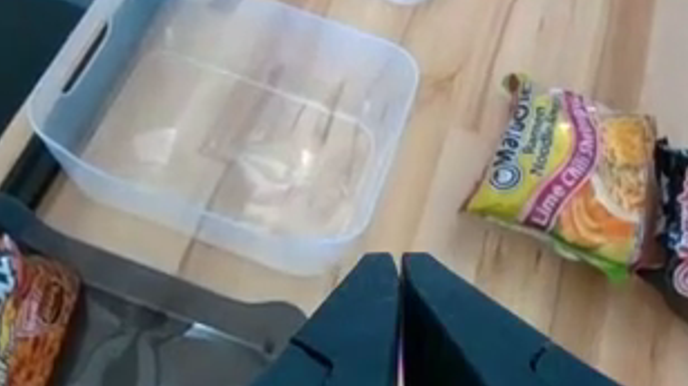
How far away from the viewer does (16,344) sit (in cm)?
35.5

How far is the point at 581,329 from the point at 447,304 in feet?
1.336

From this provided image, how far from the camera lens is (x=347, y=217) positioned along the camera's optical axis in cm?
47.4

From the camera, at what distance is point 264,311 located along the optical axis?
40.0cm

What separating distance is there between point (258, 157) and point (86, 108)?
0.114m

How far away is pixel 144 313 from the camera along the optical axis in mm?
409

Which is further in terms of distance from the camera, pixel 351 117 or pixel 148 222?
pixel 351 117

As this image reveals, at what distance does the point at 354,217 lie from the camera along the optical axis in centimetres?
46.7

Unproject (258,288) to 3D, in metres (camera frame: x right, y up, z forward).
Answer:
(-0.053, -0.058, 0.444)

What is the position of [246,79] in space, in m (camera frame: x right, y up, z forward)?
(-0.069, 0.081, 0.508)

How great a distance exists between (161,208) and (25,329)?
4.32 inches

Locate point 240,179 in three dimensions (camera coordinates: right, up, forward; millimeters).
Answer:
(-68, 9, 473)

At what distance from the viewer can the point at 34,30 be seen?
1401mm

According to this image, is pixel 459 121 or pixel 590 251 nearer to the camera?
pixel 590 251

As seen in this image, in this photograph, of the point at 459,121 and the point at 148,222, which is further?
the point at 459,121

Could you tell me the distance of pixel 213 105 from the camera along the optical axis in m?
0.494

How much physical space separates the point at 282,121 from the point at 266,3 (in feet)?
0.341

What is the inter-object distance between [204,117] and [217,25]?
0.080 m

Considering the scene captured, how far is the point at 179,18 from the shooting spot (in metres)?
0.521

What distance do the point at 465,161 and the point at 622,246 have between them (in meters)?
0.118

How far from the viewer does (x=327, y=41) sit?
21.02 inches
